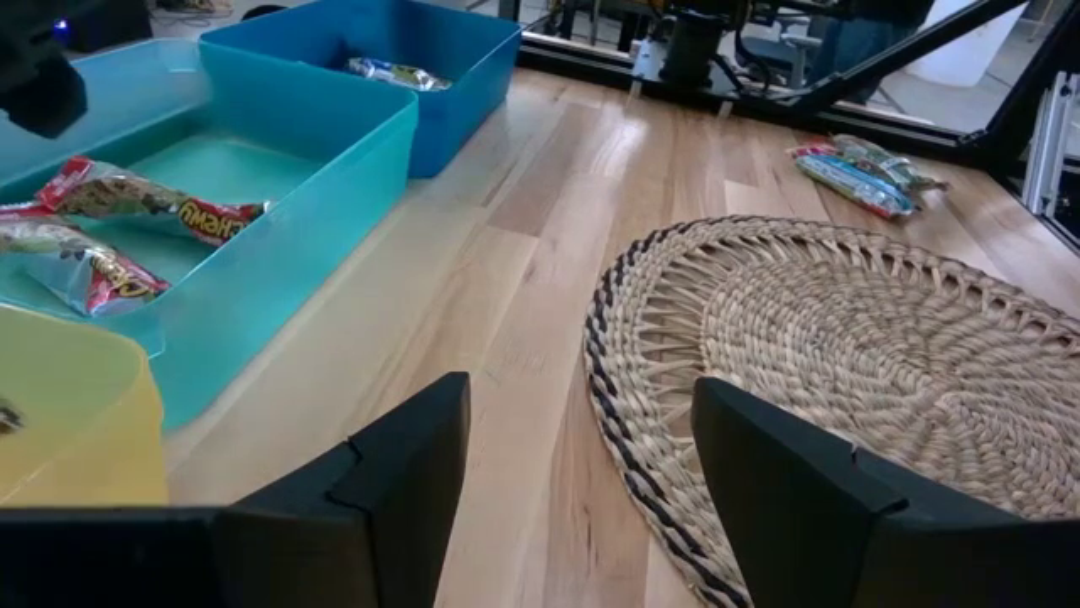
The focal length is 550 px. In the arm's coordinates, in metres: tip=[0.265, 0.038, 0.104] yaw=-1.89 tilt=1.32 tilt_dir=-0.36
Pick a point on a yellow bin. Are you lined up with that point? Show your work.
Yellow bin: at (80, 402)
Going straight down, the gripper lands: below the image
Offset right in the image ≈ -0.151 m
Offset up in the image ≈ 0.047 m
Image right, in the arm's axes = (cos(yaw), sin(yaw)) = (cos(-1.89), sin(-1.89)) = (-0.314, -0.949)
Image up, in the arm's axes = (-sin(yaw), cos(yaw)) = (0.949, -0.314)
Move = offset right * image right + offset up * image up = -0.151 * (-0.314, -0.949) + 0.047 * (0.949, -0.314) = (0.092, 0.129) m
Target = tip + move = (0.265, 0.038) + (0.092, 0.129) = (0.357, 0.167) m
Distance to move = sqrt(0.092^2 + 0.129^2) = 0.158 m
Lined up (within 0.02 m)? 0.158 >= 0.02, so no
